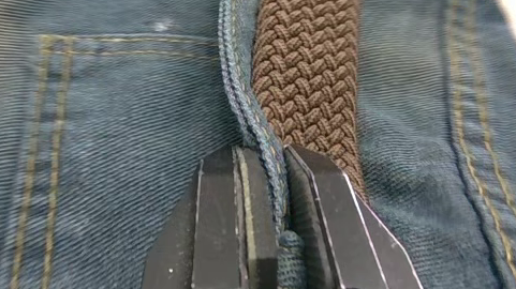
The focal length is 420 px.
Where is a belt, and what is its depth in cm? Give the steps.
Position in the image: (310, 47)
Endpoints: (255, 42), (357, 41)
Apparent size = sqrt((357 - 255)**2 + (42 - 41)**2) = 102 px
Physical size ~ 2.7 cm
Depth = focal length * physical size / apparent size = 420 * 2.7 / 102 = 11.1 cm
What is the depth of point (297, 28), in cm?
11.1
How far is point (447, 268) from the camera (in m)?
0.09
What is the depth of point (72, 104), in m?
0.11
